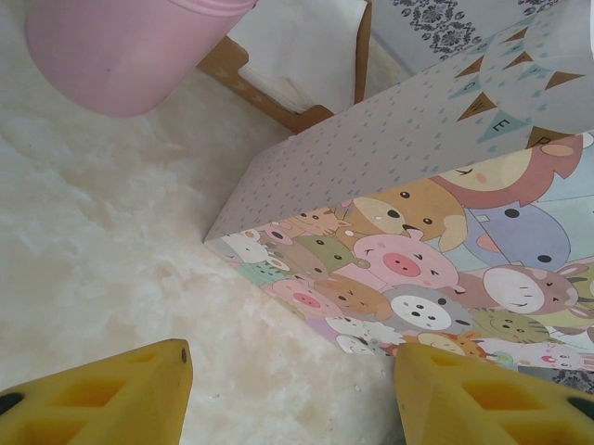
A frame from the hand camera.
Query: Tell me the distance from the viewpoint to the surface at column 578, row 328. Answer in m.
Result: 0.208 metres.
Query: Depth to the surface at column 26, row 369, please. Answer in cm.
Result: 22.0 centimetres.
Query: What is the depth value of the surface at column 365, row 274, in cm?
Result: 25.0 centimetres.
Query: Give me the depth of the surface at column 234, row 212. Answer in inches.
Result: 11.8 inches.
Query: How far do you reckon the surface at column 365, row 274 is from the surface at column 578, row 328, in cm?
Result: 12.5 centimetres.
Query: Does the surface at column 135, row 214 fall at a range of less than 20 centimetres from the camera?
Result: No.
